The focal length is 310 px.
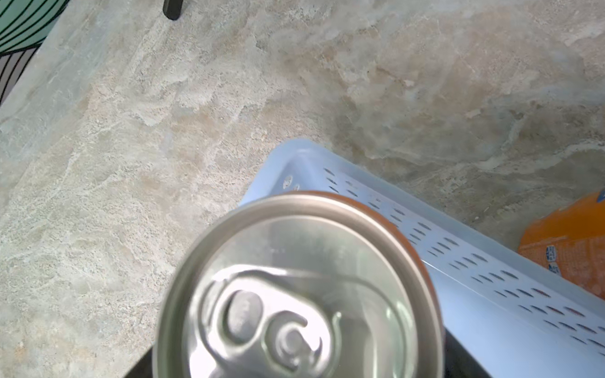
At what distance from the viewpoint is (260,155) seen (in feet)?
0.89

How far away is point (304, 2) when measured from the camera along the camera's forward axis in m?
0.32

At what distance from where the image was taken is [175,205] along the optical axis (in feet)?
0.90

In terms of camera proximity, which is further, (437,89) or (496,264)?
(437,89)

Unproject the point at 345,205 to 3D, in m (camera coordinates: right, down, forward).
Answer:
(0.010, 0.004, 0.071)

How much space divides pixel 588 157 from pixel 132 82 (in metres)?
0.41

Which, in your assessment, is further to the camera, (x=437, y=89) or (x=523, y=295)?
(x=437, y=89)

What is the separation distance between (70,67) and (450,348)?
0.45m

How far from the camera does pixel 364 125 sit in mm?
262

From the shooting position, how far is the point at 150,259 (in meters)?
0.26

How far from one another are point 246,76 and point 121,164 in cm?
14.5

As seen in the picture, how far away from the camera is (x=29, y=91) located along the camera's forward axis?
361mm

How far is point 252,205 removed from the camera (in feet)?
0.24

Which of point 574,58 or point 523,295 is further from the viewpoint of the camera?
point 574,58

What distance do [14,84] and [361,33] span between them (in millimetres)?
415

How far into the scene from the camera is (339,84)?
0.28 m

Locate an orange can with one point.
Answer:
(299, 332)

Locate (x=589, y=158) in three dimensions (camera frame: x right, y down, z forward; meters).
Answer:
(0.202, -0.019, 0.221)
